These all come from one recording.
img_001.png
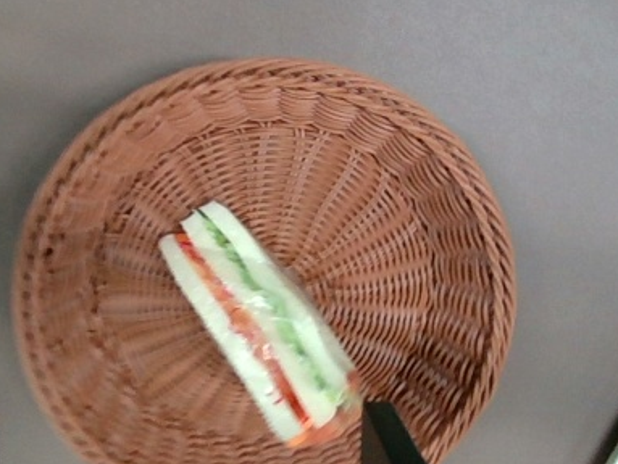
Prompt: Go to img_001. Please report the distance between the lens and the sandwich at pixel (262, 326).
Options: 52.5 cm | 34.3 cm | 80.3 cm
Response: 34.3 cm

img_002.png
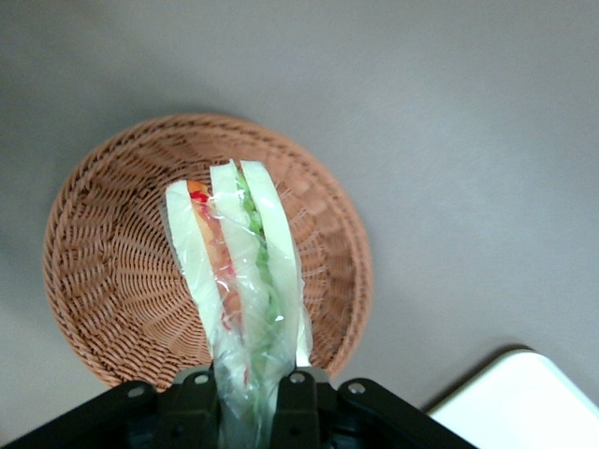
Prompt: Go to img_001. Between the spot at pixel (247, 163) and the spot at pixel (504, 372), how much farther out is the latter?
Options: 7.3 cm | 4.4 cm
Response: 7.3 cm

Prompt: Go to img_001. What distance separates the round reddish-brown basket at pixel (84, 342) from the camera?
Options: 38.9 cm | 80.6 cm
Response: 38.9 cm

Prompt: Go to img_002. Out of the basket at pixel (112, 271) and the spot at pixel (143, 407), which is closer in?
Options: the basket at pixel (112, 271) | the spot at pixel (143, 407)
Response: the spot at pixel (143, 407)

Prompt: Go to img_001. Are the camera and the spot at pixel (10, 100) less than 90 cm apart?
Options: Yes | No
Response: Yes

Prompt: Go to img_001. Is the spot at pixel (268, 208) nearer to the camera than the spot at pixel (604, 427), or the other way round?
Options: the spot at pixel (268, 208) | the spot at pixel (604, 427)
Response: the spot at pixel (268, 208)

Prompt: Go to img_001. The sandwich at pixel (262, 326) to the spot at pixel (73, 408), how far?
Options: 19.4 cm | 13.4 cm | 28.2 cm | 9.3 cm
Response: 13.4 cm

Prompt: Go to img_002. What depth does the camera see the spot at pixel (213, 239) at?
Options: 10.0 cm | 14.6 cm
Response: 14.6 cm

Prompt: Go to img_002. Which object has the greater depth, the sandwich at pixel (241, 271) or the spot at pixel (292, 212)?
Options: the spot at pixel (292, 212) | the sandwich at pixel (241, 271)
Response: the spot at pixel (292, 212)

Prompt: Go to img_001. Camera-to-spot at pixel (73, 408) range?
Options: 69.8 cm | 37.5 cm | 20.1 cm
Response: 37.5 cm

